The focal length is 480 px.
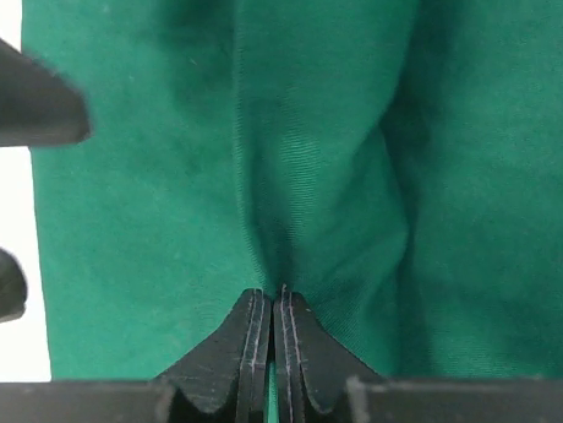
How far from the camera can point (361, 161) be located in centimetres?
14.6

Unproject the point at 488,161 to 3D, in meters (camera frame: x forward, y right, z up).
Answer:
(0.146, 0.062, 0.015)

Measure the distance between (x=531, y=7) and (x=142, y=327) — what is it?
22.4 cm

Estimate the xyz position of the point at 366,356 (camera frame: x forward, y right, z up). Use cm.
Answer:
(15.9, 2.8, -4.8)

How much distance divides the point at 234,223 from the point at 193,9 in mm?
83

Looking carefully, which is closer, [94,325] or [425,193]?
[425,193]

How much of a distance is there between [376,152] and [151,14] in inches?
3.91

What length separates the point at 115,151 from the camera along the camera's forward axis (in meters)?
0.228

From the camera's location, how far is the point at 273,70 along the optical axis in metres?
0.142

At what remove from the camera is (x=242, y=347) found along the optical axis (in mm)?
93

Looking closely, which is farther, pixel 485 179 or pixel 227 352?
pixel 485 179

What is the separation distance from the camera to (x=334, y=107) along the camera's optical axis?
0.140 meters

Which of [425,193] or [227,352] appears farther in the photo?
[425,193]

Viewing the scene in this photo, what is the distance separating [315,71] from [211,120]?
0.214ft

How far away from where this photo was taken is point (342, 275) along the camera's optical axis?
152 millimetres

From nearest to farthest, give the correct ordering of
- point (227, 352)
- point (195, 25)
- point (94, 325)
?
point (227, 352), point (195, 25), point (94, 325)

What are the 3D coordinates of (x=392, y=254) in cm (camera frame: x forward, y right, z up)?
(16.0, 3.7, -1.4)

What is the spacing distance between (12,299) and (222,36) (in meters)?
0.133

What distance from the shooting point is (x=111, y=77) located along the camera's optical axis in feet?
0.687

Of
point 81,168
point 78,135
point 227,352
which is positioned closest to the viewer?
point 227,352

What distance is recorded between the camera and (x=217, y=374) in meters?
0.079

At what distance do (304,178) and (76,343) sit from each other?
0.229 metres

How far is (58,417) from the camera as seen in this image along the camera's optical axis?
30 millimetres
